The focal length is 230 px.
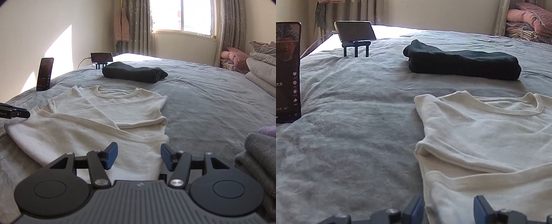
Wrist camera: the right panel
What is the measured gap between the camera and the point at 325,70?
0.524 m

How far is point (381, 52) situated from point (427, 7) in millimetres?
1860

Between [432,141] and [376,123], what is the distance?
0.094 meters

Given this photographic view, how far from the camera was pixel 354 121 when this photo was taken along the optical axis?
302 millimetres

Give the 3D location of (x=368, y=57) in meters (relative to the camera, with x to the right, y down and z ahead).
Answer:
(-0.134, -0.162, 0.661)

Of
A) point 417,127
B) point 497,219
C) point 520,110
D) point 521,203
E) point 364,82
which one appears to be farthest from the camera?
point 364,82

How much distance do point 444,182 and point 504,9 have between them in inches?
101.02

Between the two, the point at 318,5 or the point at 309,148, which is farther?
the point at 318,5

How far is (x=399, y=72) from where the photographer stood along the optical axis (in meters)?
0.518

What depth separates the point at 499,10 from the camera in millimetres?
2318

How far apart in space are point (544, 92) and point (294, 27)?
0.523 meters

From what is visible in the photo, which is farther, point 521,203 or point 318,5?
point 318,5

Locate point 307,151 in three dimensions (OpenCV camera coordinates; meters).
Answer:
(-0.120, 0.040, 0.238)

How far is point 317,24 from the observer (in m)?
2.091

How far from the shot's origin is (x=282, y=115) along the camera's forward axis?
1.033 feet

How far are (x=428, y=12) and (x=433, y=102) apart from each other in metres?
2.314

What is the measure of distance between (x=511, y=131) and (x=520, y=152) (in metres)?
0.041

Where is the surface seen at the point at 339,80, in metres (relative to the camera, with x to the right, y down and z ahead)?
(-0.150, -0.067, 0.448)

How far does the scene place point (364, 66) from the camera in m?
0.563

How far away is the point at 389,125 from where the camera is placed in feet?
0.983

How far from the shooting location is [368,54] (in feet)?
2.335

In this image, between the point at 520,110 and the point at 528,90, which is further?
the point at 528,90

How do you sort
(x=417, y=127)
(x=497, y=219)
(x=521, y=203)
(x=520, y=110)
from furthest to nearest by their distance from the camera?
(x=520, y=110), (x=417, y=127), (x=521, y=203), (x=497, y=219)
